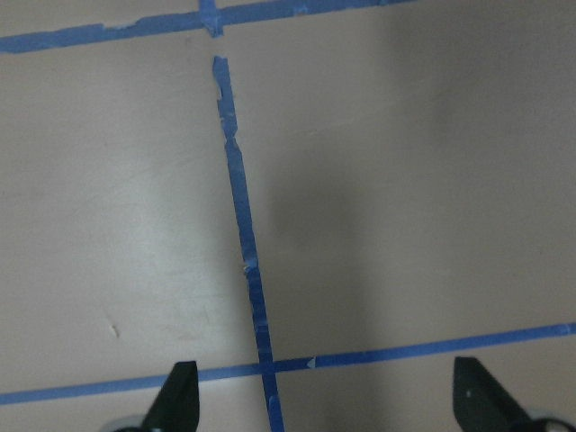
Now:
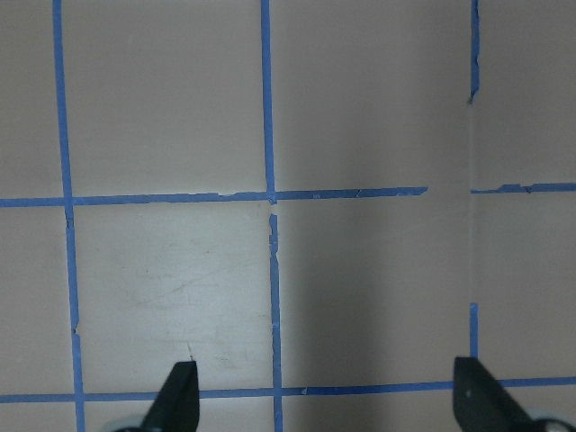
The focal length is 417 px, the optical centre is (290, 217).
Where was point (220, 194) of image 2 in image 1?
[107, 26]
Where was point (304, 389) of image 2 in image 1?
[310, 359]
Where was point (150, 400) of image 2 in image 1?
[62, 399]
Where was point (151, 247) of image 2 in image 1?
[2, 147]
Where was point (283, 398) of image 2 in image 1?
[278, 376]
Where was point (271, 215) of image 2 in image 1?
[215, 59]
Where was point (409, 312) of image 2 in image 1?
[485, 218]
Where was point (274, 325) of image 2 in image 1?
[248, 263]
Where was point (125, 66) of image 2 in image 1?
out of view
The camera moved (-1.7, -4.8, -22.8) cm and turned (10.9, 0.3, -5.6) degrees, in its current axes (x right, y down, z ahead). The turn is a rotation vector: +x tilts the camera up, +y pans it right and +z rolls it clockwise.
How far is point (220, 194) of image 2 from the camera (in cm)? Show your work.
Match in image 1: (107, 26)
Lens distortion: small
Without the rotation = (107, 26) rotated by (-10.9, -0.3, 5.6) degrees = (131, 99)
Parallax in y = 99 - 194 = -95 px
Pixels from centre = 99 - 217 = -118 px
Depth = (focal length * move down - pixels from centre * move ahead) / parallax = (417 * (-4.8) - (-118) * (-22.8)) / (-95) = (-2001.6 - 2690.4) / (-95) = -4692 / (-95) = 49.4 cm
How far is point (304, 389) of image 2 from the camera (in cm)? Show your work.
Match in image 1: (310, 359)
Lens distortion: small
Without the rotation = (310, 359) rotated by (-10.9, -0.3, 5.6) degrees = (290, 456)
Parallax in y = 456 - 389 = 67 px
Pixels from centre = 456 - 217 = 239 px
Depth = (focal length * move down - pixels from centre * move ahead) / parallax = (417 * (-4.8) - 239 * (-22.8)) / 67 = (-2001.6 - (-5449.2)) / 67 = 3447.6 / 67 = 51.5 cm
